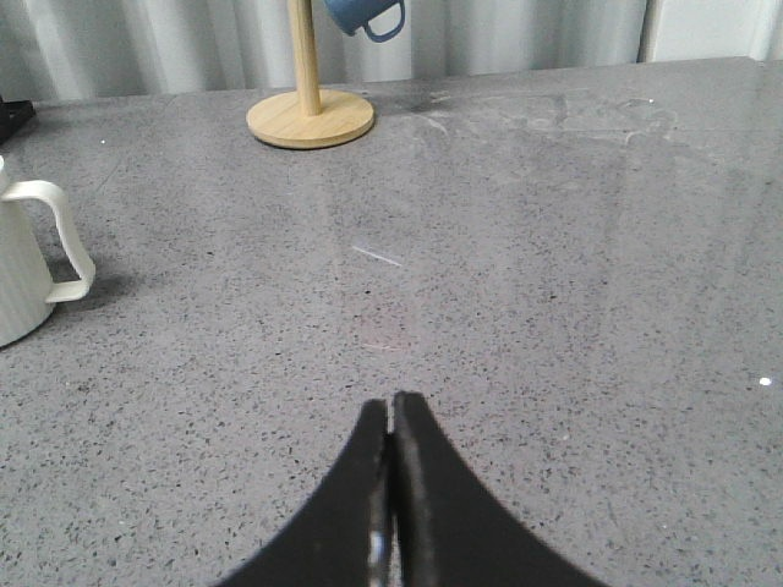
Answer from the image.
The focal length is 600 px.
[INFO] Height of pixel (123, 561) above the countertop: 0 mm
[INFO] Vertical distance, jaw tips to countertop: 135 mm
